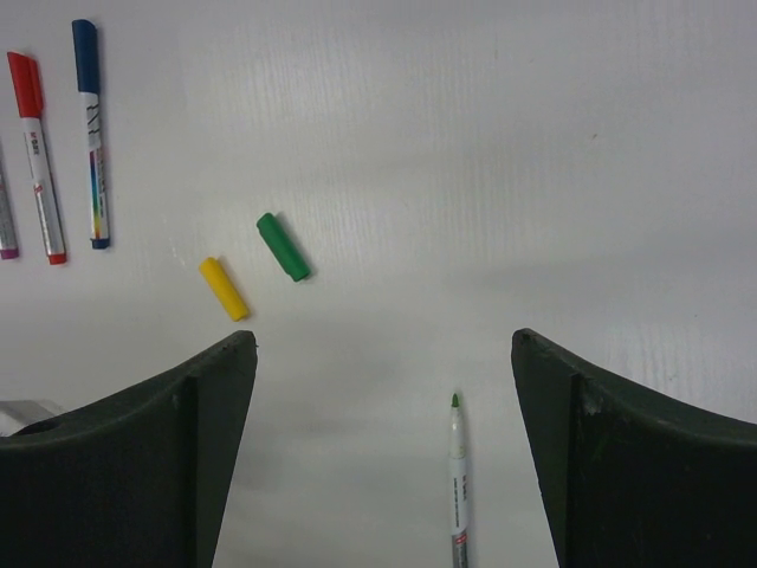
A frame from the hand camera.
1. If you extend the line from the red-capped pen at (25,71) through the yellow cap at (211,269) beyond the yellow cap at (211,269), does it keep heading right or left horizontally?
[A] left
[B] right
[B] right
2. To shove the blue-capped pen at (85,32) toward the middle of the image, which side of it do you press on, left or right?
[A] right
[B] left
[B] left
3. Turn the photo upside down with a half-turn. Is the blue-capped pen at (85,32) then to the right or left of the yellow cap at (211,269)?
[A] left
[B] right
[B] right
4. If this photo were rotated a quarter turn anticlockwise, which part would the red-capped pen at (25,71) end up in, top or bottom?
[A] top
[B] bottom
[B] bottom
